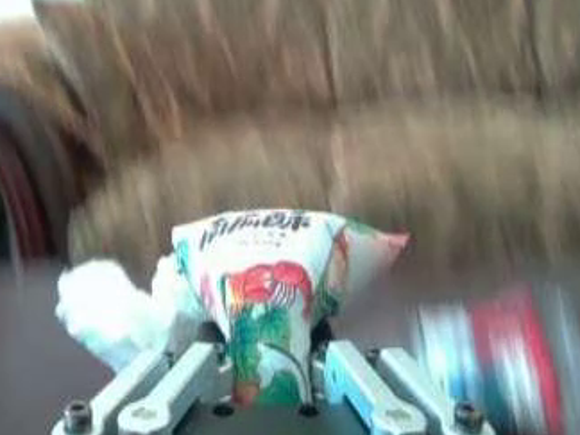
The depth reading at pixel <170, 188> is 1228mm.
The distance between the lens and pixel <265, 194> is 1194mm.
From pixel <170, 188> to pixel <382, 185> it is 437mm.
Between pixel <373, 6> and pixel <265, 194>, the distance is 702mm.
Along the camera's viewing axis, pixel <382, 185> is 1155mm out.
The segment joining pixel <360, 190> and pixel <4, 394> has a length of 746mm.
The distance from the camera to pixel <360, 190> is 1155mm.
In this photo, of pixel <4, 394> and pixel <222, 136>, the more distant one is pixel <222, 136>.
